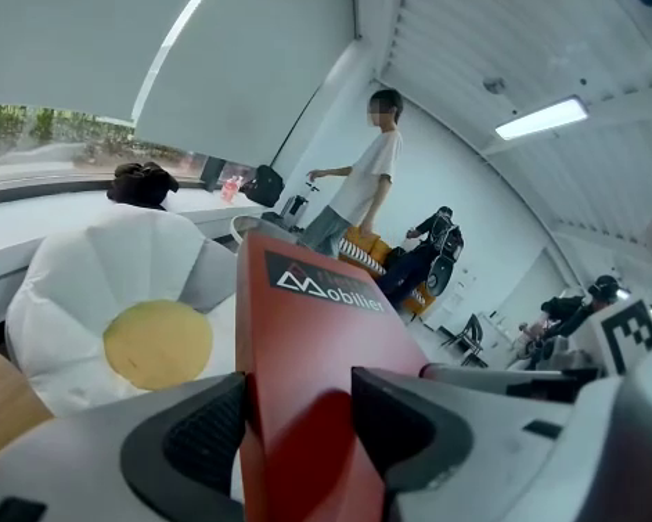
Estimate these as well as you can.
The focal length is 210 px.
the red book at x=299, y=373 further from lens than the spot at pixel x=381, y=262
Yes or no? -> No.
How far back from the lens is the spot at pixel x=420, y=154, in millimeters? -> 2917 millimeters.
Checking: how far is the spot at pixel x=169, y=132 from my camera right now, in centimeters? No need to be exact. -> 76 centimeters.
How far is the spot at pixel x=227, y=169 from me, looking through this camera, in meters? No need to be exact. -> 1.71 meters.
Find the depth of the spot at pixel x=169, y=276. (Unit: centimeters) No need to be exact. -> 69 centimeters.
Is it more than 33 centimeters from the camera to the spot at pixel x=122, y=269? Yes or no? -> Yes.
